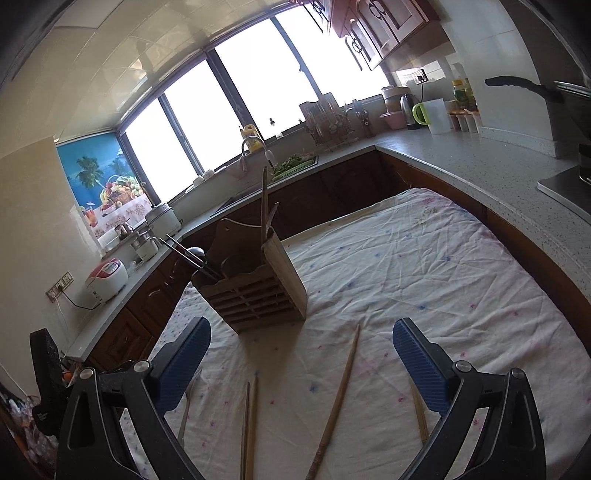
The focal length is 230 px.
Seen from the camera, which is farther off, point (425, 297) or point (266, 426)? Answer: point (425, 297)
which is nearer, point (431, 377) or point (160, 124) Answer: point (431, 377)
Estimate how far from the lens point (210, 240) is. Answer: 150.5 centimeters
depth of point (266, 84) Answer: 155.6 centimeters
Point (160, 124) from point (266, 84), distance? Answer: 116.3 centimeters
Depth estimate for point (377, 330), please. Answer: 27.4 centimeters
